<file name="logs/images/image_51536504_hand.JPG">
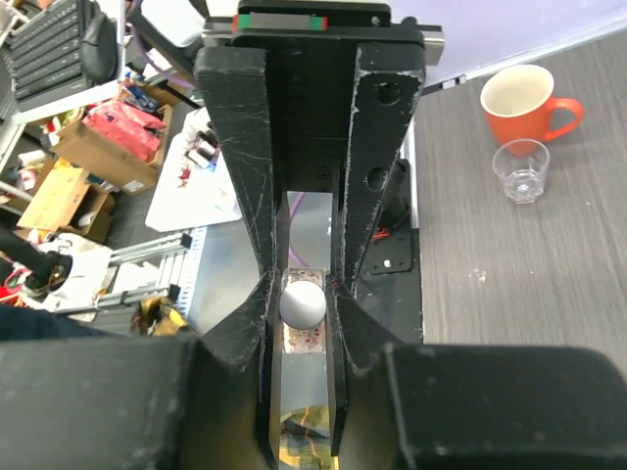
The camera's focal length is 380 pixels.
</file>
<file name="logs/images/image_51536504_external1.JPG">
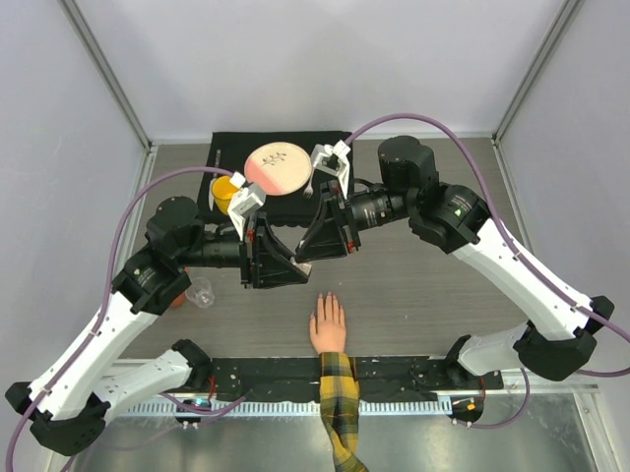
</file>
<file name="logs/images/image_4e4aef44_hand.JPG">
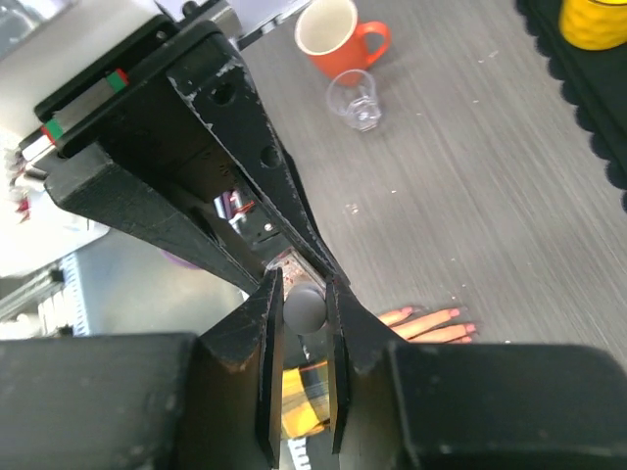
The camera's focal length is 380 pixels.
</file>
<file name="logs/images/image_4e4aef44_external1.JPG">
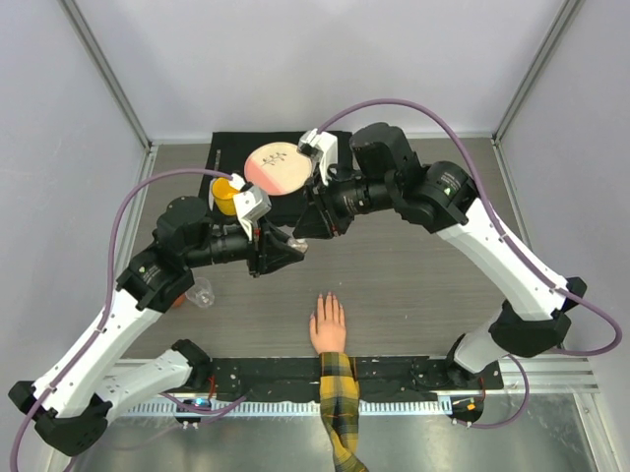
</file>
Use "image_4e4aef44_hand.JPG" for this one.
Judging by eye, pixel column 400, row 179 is 52 centimeters from the camera.
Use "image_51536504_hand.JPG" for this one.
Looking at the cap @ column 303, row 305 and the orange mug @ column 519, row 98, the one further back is the orange mug.
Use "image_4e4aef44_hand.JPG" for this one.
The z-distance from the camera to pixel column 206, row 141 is 15 centimeters.
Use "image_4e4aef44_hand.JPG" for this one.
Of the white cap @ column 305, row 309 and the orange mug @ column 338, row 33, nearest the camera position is the white cap.
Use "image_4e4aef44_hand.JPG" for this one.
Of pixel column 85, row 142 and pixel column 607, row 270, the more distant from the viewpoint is pixel column 607, row 270.
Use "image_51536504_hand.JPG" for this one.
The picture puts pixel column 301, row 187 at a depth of 20 centimeters.
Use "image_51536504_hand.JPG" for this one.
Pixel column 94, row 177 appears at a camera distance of 254 centimeters.
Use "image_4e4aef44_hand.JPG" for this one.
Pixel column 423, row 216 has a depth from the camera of 50 centimeters.
